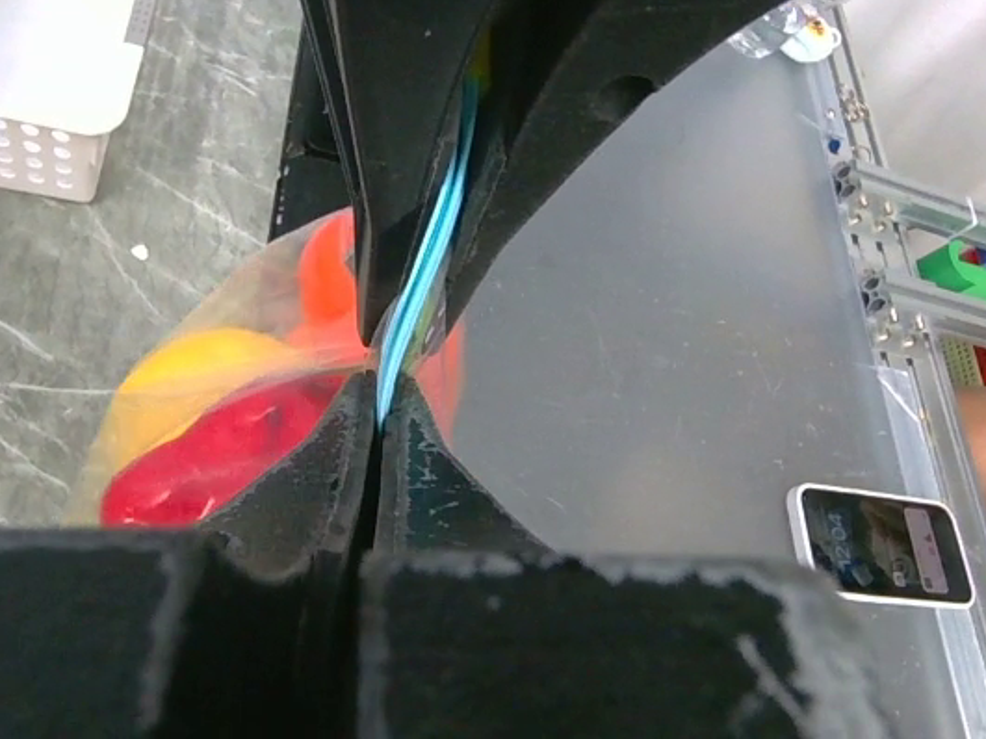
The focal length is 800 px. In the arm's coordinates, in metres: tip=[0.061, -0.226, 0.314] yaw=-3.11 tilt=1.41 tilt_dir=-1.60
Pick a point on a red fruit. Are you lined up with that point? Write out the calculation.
Red fruit: pixel (190, 474)
Going straight down, the gripper lands at: (199, 610)
Gap right in the picture ≈ -0.031 m
Gap up in the picture ≈ -0.010 m (measured parallel to the ground, though from here the point appears above the landing spot)
Picture right, in the arm's axes = (cos(yaw), sin(yaw)) = (cos(-3.11), sin(-3.11)) = (-1.000, -0.032)
Picture up, in the arm's axes = (-sin(yaw), cos(yaw)) = (0.032, -1.000)
Move = gap right * picture right + gap up * picture up = -0.031 * (-1.000, -0.032) + (-0.010) * (0.032, -1.000) = (0.031, 0.011) m
Goal = tip + move = (0.061, -0.226) + (0.031, 0.011) = (0.092, -0.215) m
Length of the move = sqrt(0.031^2 + 0.011^2) = 0.033 m
Lined up (within 0.02 m)? 0.033 >= 0.02, so no
